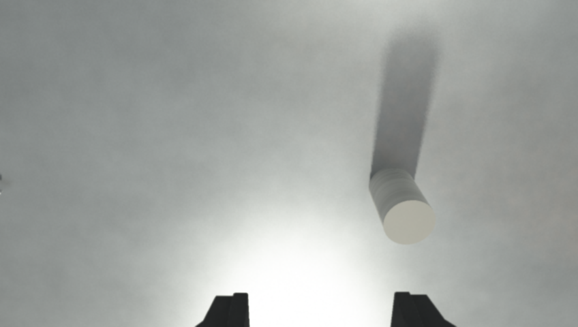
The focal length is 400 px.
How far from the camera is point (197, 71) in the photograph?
240mm

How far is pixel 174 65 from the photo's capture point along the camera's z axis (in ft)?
0.781

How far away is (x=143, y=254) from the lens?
0.964ft

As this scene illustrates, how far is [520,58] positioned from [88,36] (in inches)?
9.89

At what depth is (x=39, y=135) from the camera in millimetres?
256

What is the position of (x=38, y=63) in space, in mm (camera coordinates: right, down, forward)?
(-147, -59, 237)

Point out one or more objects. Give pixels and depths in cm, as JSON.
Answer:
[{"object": "cylinder", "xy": [401, 206], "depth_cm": 22.7}]

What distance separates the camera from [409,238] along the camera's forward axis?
236 millimetres

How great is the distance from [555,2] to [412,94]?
0.090m

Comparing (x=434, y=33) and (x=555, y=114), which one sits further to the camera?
(x=555, y=114)

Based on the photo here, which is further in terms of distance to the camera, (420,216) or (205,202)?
(205,202)

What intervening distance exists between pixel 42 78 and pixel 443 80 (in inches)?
9.42

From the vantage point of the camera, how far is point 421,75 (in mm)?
242

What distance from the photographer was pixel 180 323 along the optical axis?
12.66 inches

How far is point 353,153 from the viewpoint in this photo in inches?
10.33

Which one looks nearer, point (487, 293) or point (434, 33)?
point (434, 33)

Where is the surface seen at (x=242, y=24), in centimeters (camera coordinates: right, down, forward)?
(-2.6, -7.9, 22.9)

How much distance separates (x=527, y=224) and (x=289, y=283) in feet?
0.578
